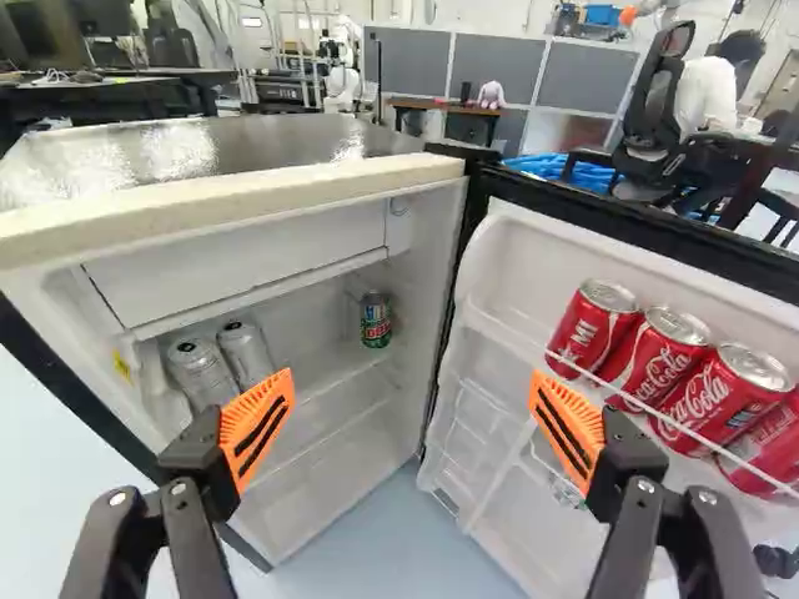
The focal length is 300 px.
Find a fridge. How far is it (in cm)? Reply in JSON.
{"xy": [147, 233], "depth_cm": 20.9}
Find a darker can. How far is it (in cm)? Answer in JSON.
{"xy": [739, 381], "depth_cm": 21.8}
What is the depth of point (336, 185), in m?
0.277
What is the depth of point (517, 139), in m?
3.207
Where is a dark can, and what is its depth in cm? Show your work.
Location: (597, 318)
Opposite edges: (574, 362), (619, 284)
Apparent size = sqrt((619 - 574)^2 + (362 - 284)^2) = 90 px
Real size ≈ 9.0 cm
Depth = focal length * real size / apparent size = 300 * 9.0 / 90 = 30.0 cm
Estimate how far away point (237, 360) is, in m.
0.461
